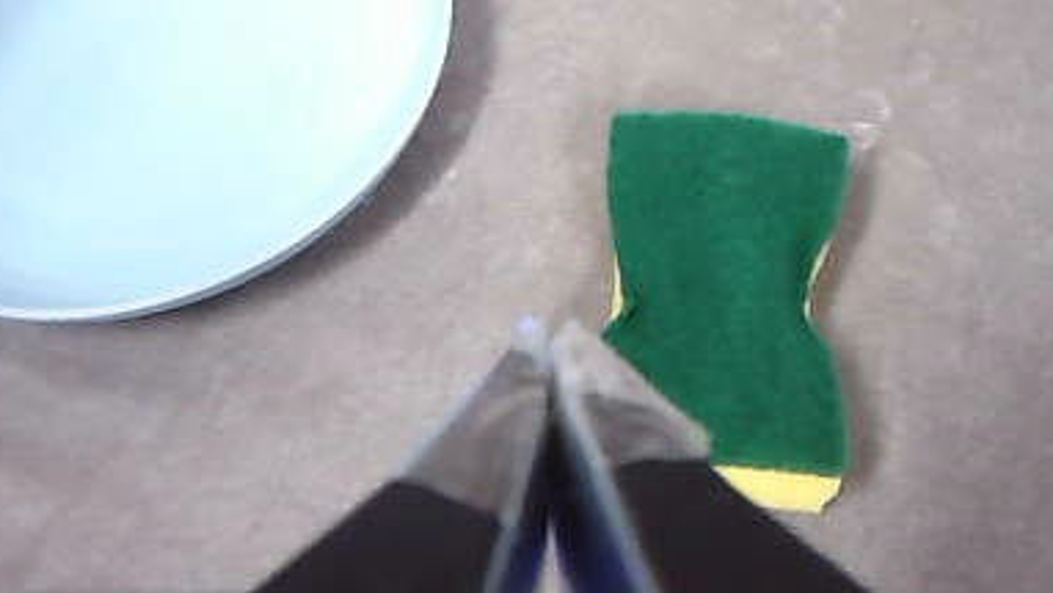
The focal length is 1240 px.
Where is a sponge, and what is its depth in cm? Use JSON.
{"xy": [726, 199], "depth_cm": 33.3}
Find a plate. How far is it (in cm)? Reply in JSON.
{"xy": [141, 45], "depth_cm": 40.6}
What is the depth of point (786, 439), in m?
0.300
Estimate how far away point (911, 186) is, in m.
0.372
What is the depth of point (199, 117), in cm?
39.0
